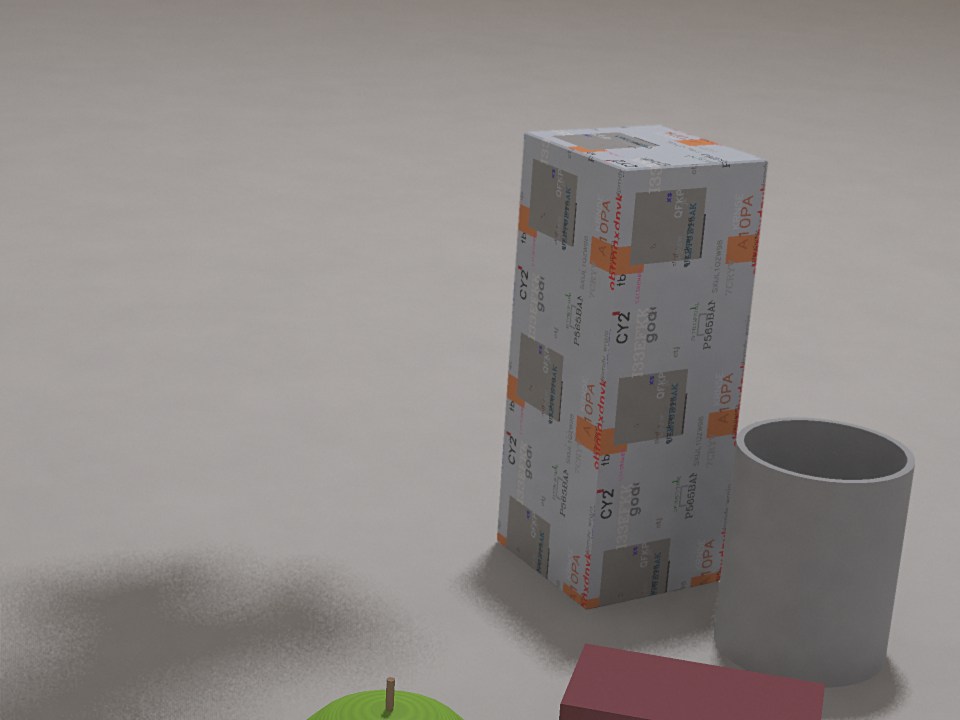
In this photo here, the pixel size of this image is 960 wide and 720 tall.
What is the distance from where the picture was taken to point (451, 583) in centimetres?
73.6

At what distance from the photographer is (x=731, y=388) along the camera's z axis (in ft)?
2.367

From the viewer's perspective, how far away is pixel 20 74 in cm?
187.5

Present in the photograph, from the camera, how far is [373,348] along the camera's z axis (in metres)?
1.037

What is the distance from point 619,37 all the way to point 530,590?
5.993 ft

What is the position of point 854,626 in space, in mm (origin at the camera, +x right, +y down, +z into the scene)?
(146, 104, 662)

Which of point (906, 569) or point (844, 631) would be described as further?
point (906, 569)

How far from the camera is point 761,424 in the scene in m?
0.695

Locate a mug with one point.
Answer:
(812, 549)

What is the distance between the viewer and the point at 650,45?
7.873ft

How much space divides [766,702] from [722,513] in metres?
0.202

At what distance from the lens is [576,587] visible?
723 mm

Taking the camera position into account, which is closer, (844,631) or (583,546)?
(844,631)

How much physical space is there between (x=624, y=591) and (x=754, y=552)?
0.081 meters

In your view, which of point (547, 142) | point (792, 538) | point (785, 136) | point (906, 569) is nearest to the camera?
point (792, 538)

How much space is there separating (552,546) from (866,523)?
0.484 ft

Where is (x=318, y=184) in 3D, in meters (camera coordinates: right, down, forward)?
(-0.138, -0.150, 1.450)

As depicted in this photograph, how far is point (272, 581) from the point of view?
2.388 ft
